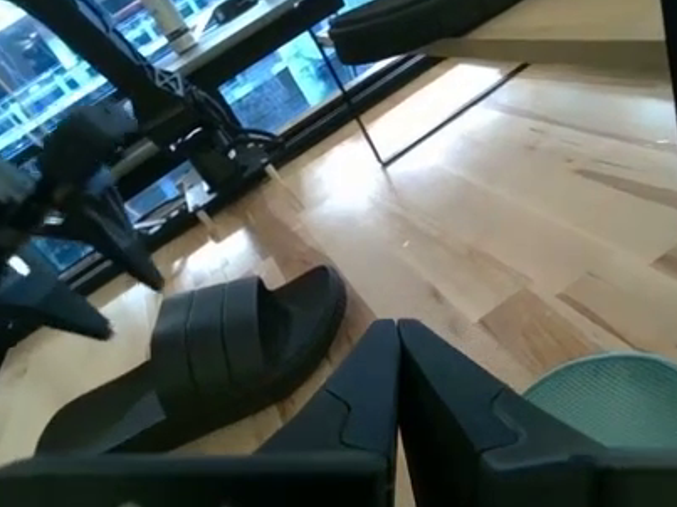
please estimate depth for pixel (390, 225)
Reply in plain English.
Along the camera's viewing axis, pixel (390, 225) is 47.0 cm out.
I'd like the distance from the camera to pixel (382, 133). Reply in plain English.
The distance between the lens and pixel (382, 133) is 65.4 cm.
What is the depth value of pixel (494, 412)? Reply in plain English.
The photo places pixel (494, 412) at a depth of 6.7 cm.
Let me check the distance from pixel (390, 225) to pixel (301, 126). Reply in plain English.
The direct distance between pixel (390, 225) and pixel (301, 126) works out to 35.2 cm.
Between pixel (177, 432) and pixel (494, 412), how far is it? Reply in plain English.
The distance from pixel (494, 412) to pixel (177, 432) is 33.7 cm.
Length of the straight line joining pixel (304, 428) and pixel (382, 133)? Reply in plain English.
The estimated distance from pixel (382, 133) to pixel (304, 428) is 61.5 cm.
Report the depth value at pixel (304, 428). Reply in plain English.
The estimated depth of pixel (304, 428) from the camera is 6.4 cm.
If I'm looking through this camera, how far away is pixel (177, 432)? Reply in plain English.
Pixel (177, 432) has a depth from the camera of 36.3 cm.
